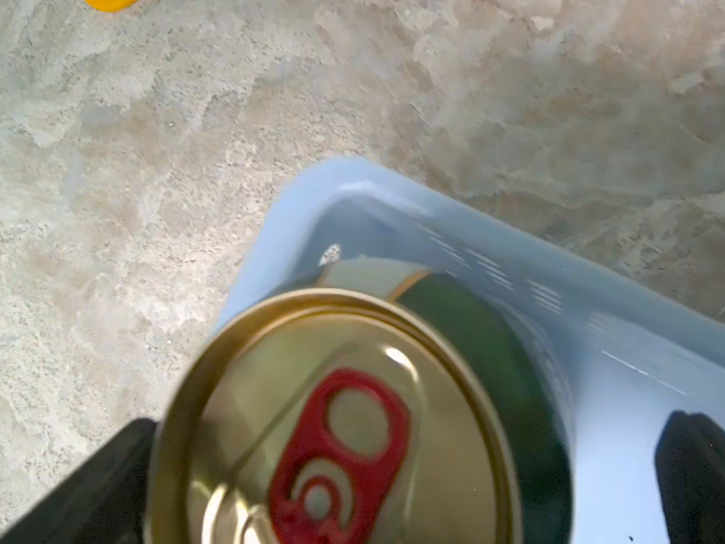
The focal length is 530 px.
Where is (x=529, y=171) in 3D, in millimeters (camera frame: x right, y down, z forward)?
(60, -34, 182)

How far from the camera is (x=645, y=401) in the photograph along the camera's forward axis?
0.154 m

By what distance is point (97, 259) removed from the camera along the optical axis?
249 millimetres

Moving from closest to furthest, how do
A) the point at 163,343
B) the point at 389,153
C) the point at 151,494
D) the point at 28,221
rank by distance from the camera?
1. the point at 151,494
2. the point at 389,153
3. the point at 163,343
4. the point at 28,221

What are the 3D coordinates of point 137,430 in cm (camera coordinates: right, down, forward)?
(-3.7, 2.4, 9.4)

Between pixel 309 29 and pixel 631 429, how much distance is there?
7.45 inches

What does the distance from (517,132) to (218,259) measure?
12.9 centimetres

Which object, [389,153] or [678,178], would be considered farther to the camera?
[389,153]

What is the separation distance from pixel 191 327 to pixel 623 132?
179mm

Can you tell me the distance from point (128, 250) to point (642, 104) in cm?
21.6

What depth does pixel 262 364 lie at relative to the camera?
8.3 centimetres

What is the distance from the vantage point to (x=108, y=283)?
0.244m

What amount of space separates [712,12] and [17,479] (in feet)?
1.050

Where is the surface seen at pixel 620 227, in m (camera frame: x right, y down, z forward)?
(0.086, -0.014, 0.169)

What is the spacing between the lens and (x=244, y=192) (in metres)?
0.225

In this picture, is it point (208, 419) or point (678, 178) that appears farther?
point (678, 178)

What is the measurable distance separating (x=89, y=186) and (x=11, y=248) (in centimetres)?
4.9

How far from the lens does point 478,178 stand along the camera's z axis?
0.189m

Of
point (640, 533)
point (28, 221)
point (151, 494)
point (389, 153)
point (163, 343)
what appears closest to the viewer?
point (151, 494)

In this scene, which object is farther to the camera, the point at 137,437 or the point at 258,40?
the point at 258,40

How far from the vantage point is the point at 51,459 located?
0.782ft

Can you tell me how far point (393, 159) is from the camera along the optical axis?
202 millimetres

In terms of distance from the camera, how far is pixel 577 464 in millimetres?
160
